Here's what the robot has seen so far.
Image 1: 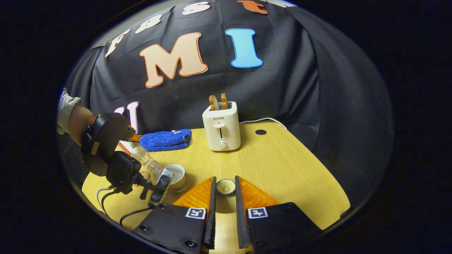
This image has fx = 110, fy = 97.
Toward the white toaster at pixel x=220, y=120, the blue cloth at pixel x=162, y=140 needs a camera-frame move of 31 centimetres right, 10 centimetres up and 15 centimetres back.
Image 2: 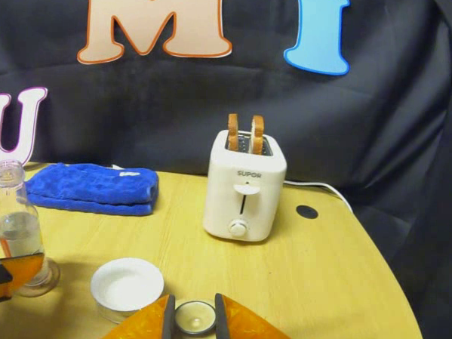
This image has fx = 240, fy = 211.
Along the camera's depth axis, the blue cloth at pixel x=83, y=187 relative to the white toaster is farther.
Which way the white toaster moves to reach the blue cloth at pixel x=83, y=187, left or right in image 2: left.
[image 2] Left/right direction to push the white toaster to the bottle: left.
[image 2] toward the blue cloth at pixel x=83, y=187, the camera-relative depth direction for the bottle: farther
